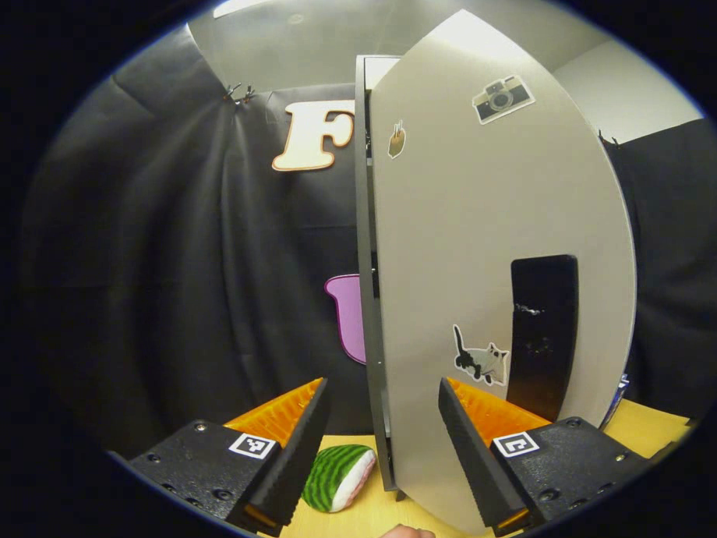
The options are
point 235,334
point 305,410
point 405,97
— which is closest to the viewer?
point 305,410

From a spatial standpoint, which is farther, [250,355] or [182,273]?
[250,355]

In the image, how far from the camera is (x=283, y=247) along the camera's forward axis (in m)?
0.612

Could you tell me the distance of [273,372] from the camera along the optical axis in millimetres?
607

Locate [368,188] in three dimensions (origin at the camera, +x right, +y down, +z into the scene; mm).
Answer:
(10, -114, 295)

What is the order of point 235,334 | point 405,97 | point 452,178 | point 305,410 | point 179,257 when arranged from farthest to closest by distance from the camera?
point 235,334, point 179,257, point 405,97, point 452,178, point 305,410

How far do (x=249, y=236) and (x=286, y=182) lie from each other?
0.605ft

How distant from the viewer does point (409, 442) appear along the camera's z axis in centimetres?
23.1

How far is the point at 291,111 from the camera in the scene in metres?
0.599

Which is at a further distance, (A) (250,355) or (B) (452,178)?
(A) (250,355)

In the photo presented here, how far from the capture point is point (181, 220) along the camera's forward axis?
444 mm

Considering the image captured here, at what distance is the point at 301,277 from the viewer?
0.615 metres

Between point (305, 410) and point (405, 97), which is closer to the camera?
point (305, 410)

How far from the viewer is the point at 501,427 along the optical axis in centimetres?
7.0

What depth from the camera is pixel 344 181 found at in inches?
23.24

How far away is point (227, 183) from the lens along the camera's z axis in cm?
58.6

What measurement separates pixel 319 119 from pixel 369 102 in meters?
0.371

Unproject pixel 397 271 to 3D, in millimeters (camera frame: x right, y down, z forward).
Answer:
(40, 3, 250)

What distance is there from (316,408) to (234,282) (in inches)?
22.04

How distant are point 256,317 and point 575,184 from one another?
0.669m

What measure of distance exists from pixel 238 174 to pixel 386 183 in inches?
21.22

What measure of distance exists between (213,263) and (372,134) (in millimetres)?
476

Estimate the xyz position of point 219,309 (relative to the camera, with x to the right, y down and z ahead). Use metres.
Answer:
(-0.336, 0.108, 0.526)
